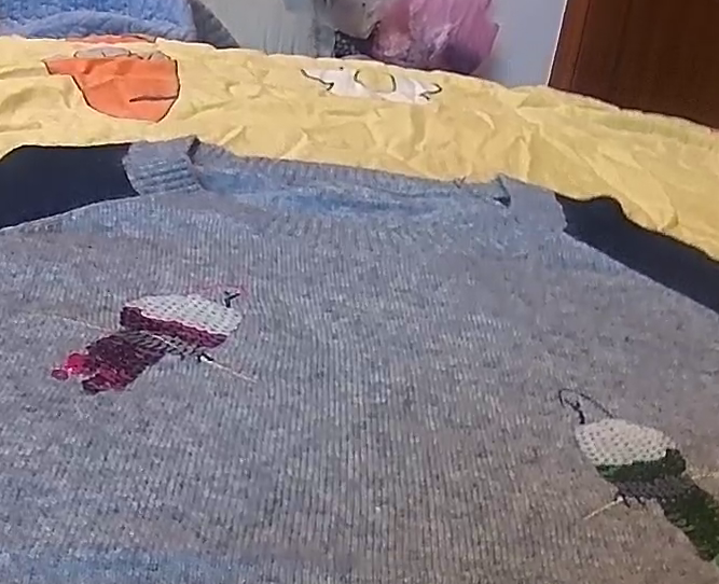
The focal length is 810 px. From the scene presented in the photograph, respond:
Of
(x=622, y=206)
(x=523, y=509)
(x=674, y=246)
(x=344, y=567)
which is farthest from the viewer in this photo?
(x=622, y=206)

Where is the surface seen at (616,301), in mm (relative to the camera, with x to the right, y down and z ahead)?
(103, 1, 316)

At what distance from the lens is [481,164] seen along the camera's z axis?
0.464 metres

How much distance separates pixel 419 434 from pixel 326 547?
0.052 meters

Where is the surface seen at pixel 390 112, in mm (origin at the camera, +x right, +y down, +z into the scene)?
(21, -113, 500)

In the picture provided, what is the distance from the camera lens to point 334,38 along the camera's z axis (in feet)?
6.359

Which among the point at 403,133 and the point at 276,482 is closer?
the point at 276,482

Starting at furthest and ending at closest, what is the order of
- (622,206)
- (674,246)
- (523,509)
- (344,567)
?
(622,206)
(674,246)
(523,509)
(344,567)

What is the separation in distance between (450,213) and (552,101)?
329 millimetres

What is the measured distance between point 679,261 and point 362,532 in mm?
258

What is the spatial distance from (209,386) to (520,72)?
7.769 feet

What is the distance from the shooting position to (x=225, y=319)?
0.824 ft

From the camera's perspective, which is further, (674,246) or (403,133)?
(403,133)

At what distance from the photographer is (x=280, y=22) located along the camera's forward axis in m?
1.777

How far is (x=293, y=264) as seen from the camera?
11.65 inches

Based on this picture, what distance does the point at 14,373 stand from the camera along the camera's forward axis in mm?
203

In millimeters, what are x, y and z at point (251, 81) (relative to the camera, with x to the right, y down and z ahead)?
(-71, -147, 546)

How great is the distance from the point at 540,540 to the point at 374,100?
1.275ft

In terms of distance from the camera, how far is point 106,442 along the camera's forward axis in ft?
0.612

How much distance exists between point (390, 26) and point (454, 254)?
6.053 ft

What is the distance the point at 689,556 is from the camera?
189 mm

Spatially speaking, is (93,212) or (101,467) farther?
(93,212)

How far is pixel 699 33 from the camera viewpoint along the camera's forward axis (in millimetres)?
2324
